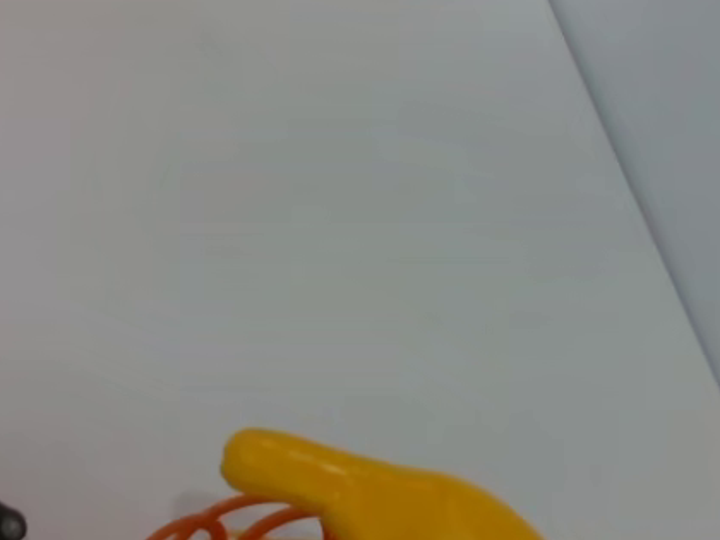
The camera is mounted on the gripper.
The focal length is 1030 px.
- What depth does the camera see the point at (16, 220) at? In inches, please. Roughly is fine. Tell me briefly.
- 12 inches from the camera.
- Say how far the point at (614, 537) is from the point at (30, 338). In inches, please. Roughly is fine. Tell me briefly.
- Around 8 inches, point to point.
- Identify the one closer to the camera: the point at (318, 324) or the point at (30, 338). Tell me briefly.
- I'd say the point at (30, 338).
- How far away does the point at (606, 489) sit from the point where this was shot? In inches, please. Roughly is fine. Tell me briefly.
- It's 14 inches away.
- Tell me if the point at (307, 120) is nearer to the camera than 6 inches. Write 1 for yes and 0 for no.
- 0
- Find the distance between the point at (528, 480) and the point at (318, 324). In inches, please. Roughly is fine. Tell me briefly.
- I get 3 inches.
